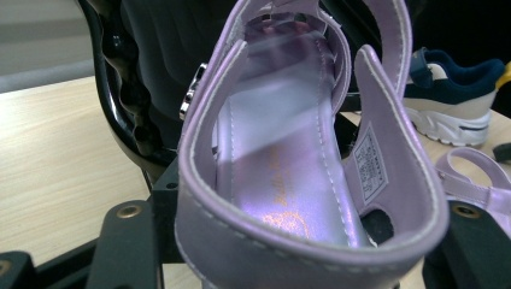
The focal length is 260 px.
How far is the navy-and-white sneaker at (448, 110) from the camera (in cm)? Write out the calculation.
Actual size ≈ 10.3 cm
Opposite edges: (442, 143), (457, 66)
Size in pixels = √((457 - 442)² + (143 - 66)²) = 78 px
Depth = focal length · actual size / size in pixels = 260 · 10.3 / 78 = 34.3 cm
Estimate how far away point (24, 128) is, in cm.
33.4
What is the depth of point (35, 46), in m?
1.198
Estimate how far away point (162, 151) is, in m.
0.173
